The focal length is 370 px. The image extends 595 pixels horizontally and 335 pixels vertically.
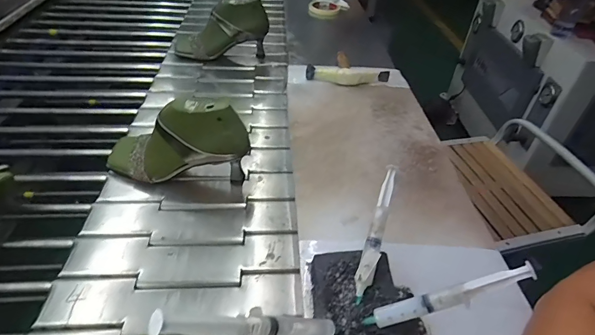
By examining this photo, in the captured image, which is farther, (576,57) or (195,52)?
(576,57)

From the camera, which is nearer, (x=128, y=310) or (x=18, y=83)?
(x=128, y=310)

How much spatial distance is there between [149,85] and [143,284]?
522 millimetres

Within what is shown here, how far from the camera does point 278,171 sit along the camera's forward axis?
62.5 cm

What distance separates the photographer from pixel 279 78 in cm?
86.8

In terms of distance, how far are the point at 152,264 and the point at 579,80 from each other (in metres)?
1.340

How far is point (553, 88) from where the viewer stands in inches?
48.52

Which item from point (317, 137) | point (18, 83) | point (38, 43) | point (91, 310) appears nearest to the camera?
point (91, 310)

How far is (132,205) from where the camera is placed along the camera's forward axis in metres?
0.555

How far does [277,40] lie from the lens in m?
1.024

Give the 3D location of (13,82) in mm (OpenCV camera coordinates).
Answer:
(-634, -190, 850)

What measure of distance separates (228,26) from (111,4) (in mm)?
610

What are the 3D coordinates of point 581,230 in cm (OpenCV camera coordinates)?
(65.9, 14.7, 82.8)

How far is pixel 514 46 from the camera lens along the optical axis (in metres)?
1.449

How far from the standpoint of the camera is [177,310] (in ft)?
1.416

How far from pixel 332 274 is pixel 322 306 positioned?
0.037 meters

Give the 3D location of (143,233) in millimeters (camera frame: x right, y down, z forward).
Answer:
(-212, 91, 517)

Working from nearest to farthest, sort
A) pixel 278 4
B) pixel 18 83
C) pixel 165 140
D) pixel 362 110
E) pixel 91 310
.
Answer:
pixel 91 310 < pixel 165 140 < pixel 362 110 < pixel 18 83 < pixel 278 4

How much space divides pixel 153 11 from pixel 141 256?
963 mm

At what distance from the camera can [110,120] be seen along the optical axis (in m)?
0.741

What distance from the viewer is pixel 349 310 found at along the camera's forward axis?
351 millimetres

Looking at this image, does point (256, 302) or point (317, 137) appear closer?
point (256, 302)

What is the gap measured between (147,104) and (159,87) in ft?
0.251
